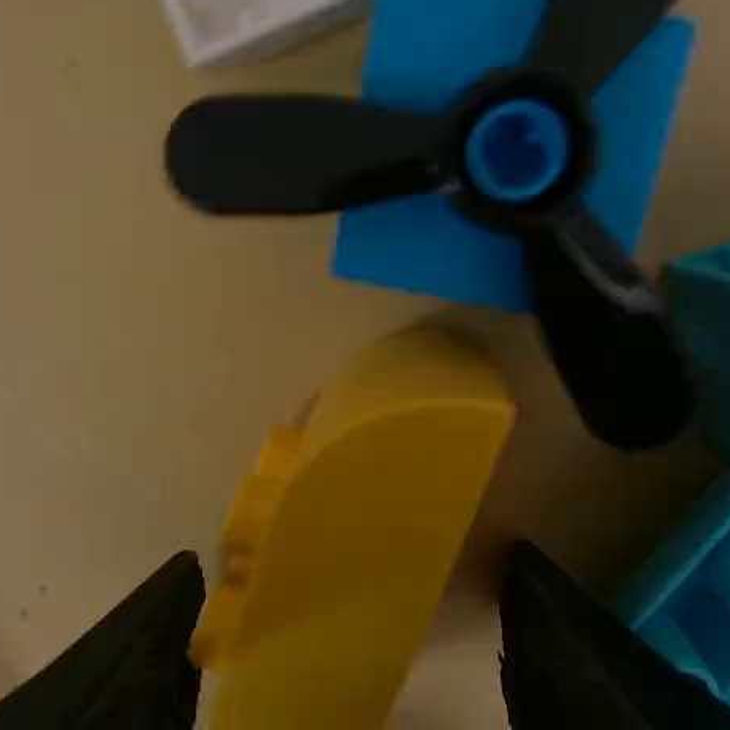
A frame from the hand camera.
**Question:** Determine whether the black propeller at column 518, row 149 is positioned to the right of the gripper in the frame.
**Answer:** Yes.

